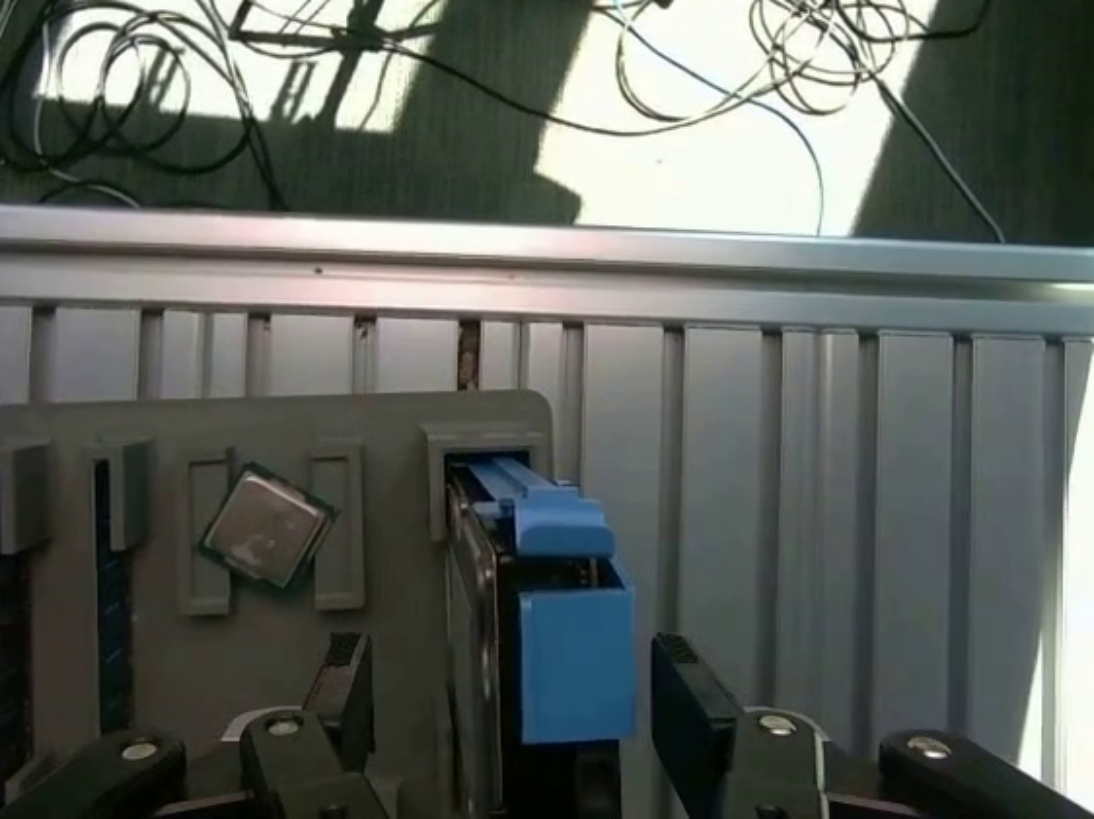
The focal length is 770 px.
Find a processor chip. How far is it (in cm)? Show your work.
Position in the image: (261, 524)
Endpoints: (221, 504), (312, 556)
Size in pixels = √((312 - 221)² + (556 - 504)²) = 105 px
Actual size ≈ 3.7 cm
Distance = focal length × actual size / size in pixels = 770 × 3.7 / 105 = 27.1 cm
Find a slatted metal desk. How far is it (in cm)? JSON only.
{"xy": [861, 471], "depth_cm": 30.6}
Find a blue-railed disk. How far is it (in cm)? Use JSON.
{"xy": [549, 530], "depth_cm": 13.4}
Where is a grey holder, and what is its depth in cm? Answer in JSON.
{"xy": [415, 421], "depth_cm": 28.5}
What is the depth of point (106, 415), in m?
0.278
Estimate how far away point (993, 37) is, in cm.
120.7
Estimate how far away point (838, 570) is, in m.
0.304
